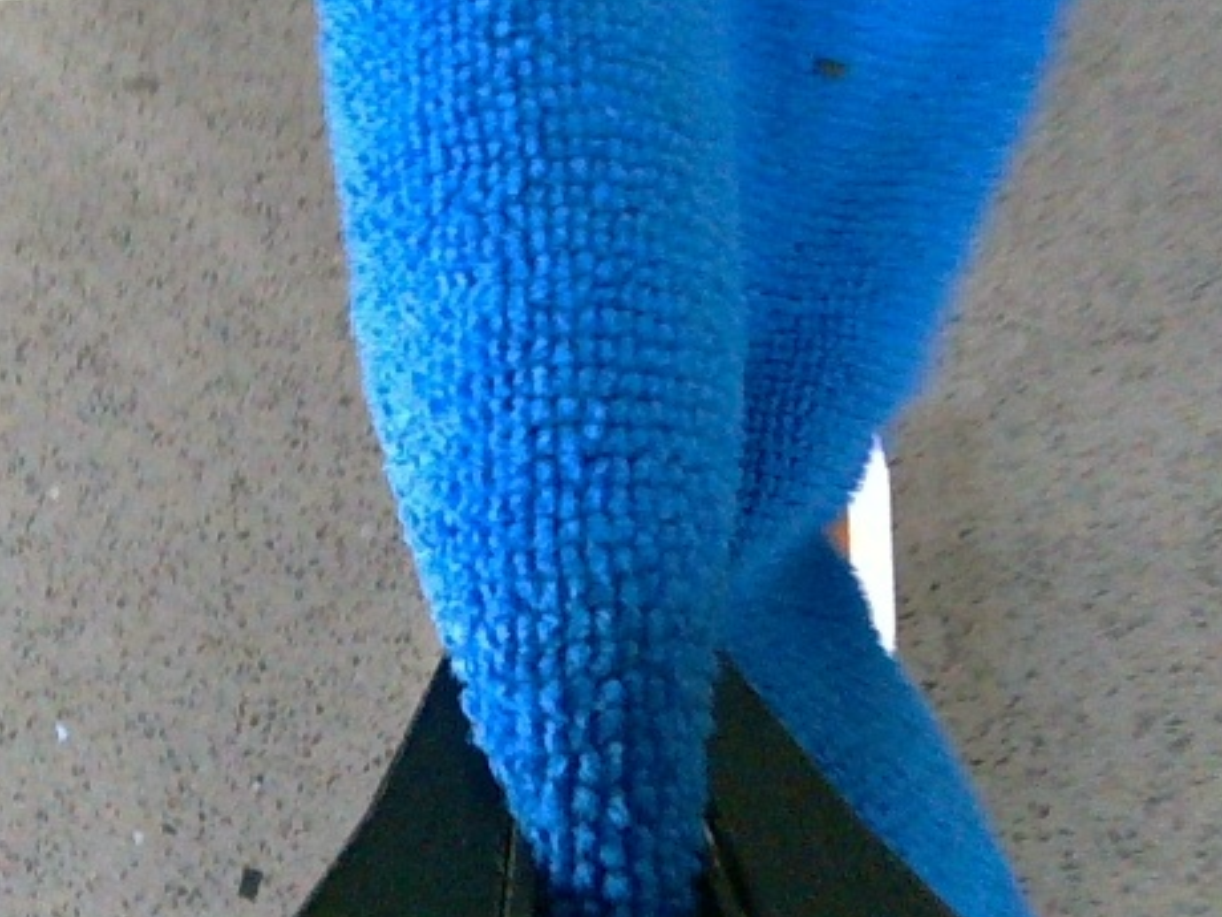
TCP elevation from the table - 178 mm
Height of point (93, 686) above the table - 0 mm
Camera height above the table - 281 mm
